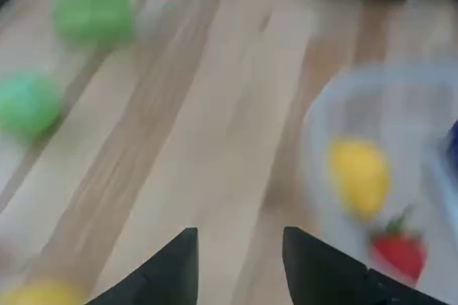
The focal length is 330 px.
Question: Length of the lemon at (360, 166) in mm? Return JSON.
Answer: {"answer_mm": 53}

Question: Estimate the lemon at (360, 166)'s real width, not how big it looks in the image. Use mm. Return JSON.
Answer: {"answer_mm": 32}

